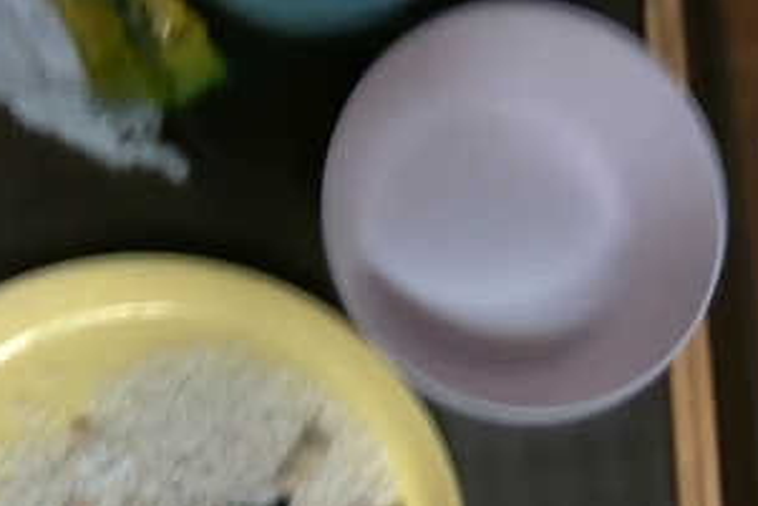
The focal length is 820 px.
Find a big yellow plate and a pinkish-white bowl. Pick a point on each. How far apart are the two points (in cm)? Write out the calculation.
Big yellow plate: at (11, 358), depth ≈ 24.2 cm
Pinkish-white bowl: at (527, 179), depth ≈ 27.9 cm
Offset in the image plane ≈ 16.7 cm
Depth offset = 27.9 - 24.2 = 3.7 cm
Distance = sqrt(offset in the image plane^2 + depth offset^2) = sqrt(16.7^2 + 3.7^2) = 17.1 cm
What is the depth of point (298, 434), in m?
0.259
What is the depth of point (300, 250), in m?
0.265
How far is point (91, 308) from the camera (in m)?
0.244
